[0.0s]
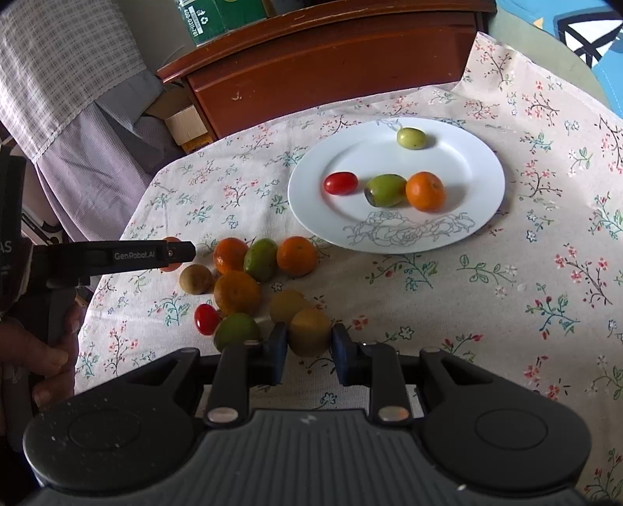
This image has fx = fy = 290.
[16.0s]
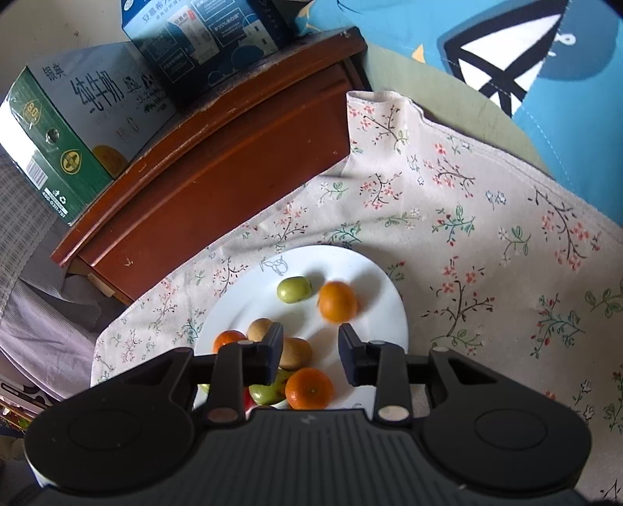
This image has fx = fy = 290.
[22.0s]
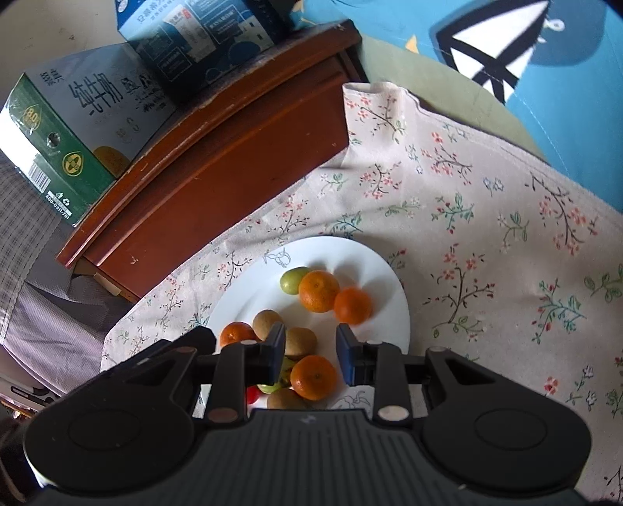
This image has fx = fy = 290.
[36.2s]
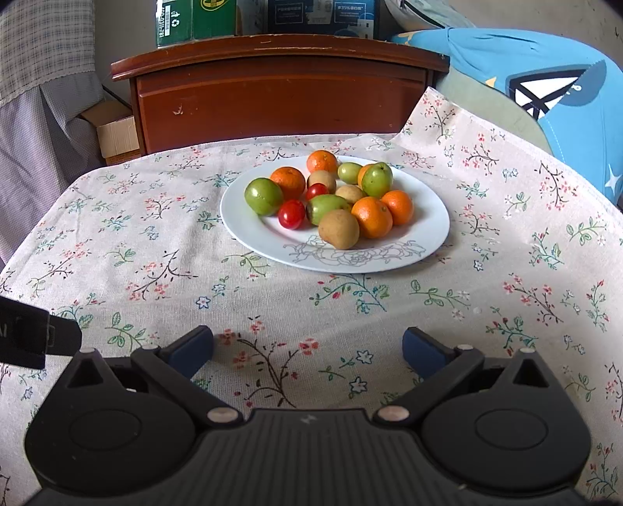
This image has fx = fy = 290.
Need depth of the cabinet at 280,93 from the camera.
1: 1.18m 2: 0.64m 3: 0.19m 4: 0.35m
4
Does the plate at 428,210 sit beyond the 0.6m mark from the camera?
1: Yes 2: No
2
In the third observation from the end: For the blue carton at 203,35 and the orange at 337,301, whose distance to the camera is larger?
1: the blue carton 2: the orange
1
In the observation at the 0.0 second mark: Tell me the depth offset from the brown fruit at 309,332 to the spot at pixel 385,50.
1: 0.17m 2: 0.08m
1
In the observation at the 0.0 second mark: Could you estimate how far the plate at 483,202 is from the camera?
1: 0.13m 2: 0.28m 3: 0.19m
3
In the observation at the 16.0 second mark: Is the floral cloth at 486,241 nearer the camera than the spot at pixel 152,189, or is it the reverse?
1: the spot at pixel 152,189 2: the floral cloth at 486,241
2
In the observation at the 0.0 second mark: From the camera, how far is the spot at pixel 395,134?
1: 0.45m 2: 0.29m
2
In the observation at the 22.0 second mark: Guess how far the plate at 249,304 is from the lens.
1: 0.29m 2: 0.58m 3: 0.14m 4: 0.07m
1
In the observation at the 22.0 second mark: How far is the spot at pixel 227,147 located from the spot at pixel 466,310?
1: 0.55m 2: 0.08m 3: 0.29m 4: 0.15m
3
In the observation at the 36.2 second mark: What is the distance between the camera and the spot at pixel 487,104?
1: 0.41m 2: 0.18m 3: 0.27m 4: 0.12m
3
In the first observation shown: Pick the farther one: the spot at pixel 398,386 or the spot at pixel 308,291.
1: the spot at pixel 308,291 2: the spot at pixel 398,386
1
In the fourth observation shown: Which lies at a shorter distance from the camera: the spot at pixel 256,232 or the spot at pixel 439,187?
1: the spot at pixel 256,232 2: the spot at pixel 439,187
1
